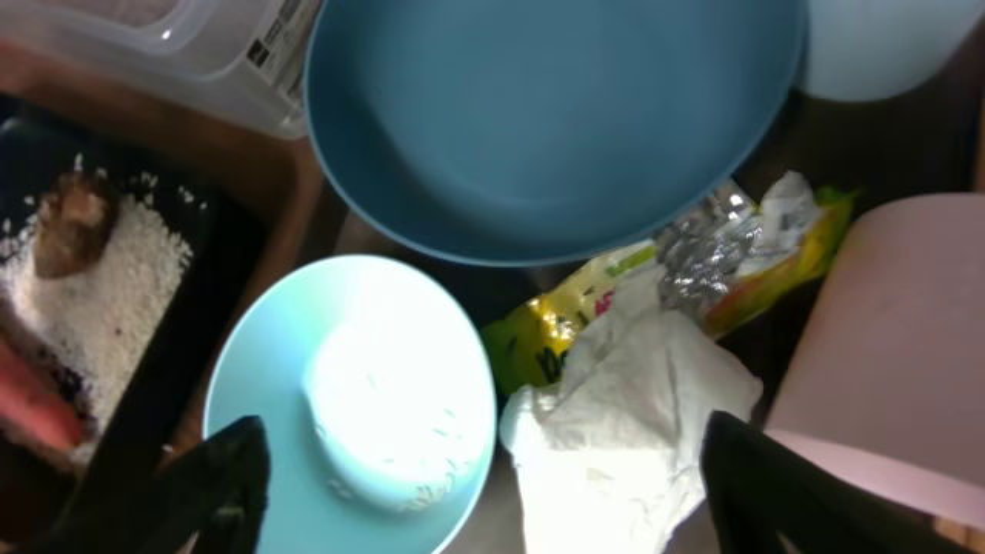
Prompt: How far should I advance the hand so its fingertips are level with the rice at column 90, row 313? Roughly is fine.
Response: The axial distance from the jaws to the rice at column 90, row 313 is 17 centimetres.

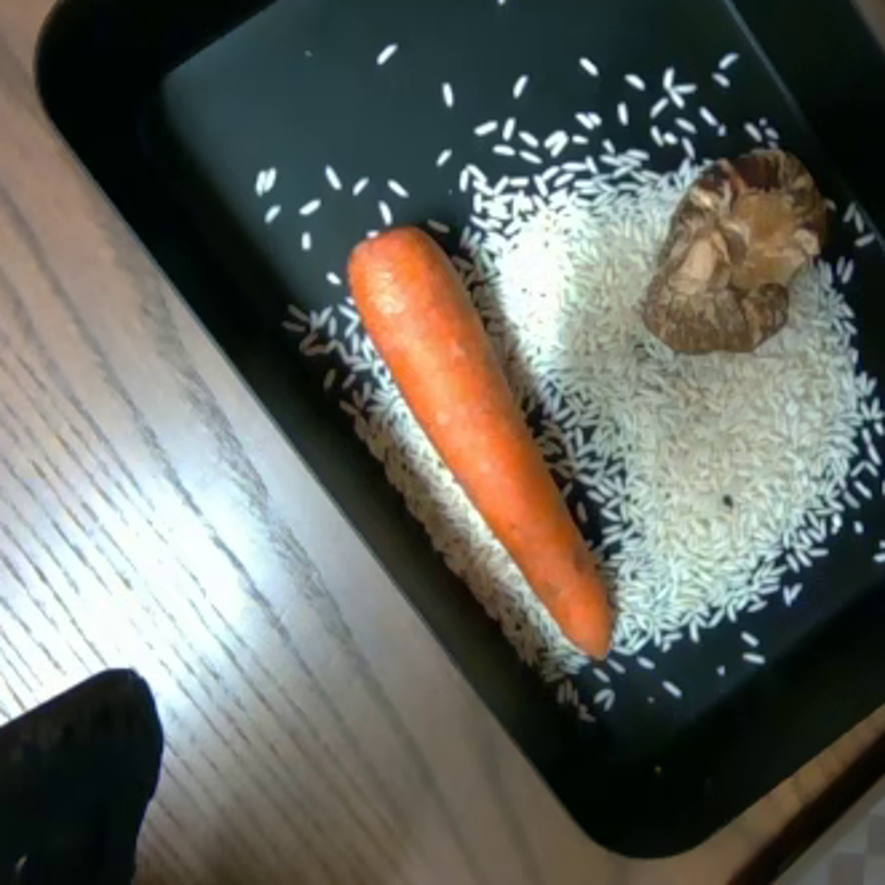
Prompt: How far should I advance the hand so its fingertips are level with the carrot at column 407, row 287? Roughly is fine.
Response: The axial distance from the jaws to the carrot at column 407, row 287 is 15 centimetres.

